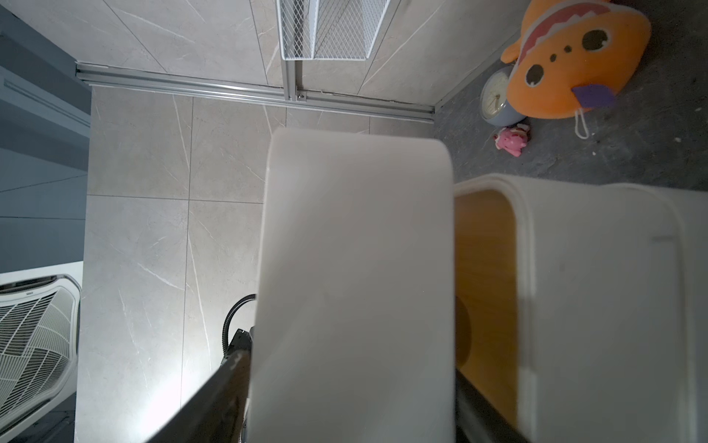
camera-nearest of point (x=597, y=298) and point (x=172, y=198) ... point (x=597, y=298)
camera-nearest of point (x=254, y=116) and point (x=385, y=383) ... point (x=385, y=383)
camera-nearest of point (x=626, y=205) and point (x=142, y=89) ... point (x=626, y=205)
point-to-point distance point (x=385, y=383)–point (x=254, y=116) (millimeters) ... 750
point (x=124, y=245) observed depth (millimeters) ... 643
